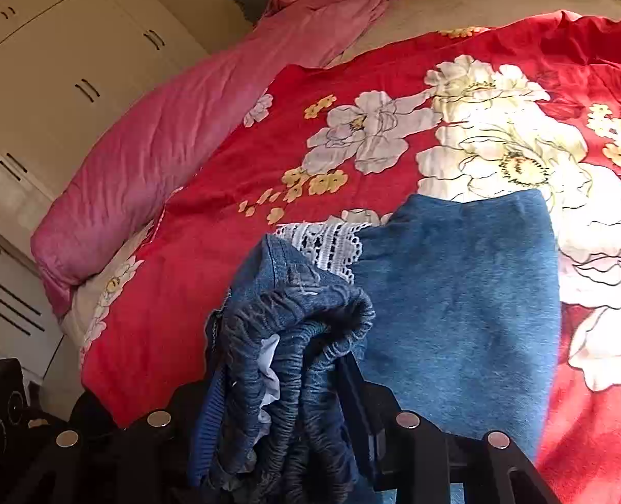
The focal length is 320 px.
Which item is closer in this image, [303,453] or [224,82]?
[303,453]

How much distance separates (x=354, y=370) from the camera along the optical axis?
9.8cm

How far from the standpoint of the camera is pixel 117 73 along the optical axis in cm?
184.9

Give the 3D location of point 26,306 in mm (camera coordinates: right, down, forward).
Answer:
(-2448, 408, 1886)

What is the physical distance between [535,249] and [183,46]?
121.23 inches

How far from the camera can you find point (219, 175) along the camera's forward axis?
1.547 ft

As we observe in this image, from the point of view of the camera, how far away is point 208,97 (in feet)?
1.951

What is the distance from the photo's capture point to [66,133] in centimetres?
164.6

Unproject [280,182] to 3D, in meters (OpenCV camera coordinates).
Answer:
(-0.034, -0.081, 0.363)

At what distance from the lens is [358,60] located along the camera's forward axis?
48.8cm

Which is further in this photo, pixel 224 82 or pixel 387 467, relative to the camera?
pixel 224 82

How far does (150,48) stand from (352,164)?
2.735 m

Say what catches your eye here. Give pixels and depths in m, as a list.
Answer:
- pink quilt (182,123): 0.578 m
- bunched waistband (300,354): 0.103 m
- pants (465,313): 0.143 m

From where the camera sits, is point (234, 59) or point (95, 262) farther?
point (234, 59)

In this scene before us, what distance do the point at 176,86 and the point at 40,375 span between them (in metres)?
2.935

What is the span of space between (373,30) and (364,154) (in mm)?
793

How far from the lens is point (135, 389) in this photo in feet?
0.916

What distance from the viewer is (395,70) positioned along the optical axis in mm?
374
